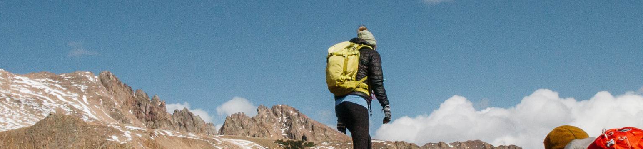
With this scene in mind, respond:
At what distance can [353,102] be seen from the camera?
876cm

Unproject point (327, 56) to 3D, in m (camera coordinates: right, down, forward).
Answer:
(0.09, -0.26, 9.07)

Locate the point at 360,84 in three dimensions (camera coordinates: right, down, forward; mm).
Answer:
(532, 137, 8827)

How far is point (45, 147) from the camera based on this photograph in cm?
1032

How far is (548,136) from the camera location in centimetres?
527

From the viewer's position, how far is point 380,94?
29.7ft

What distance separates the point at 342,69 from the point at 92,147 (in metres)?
7.18

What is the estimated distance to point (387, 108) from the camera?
9.13 m

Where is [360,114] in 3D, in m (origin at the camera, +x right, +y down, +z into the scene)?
(0.53, 0.55, 8.72)

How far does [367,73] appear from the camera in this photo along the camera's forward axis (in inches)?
354

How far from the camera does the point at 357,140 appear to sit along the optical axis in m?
8.84

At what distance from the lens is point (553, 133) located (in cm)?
526

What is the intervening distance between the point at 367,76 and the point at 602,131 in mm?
4447

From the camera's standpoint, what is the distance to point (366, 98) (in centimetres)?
888
